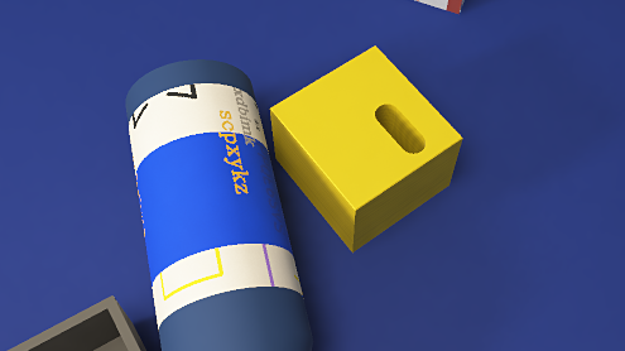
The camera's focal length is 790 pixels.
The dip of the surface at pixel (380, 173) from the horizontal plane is 0 deg.
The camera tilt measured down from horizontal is 62 deg.
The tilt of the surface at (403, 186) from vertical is 1 deg.
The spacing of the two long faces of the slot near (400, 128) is 1.3 cm.
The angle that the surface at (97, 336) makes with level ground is 90 deg.
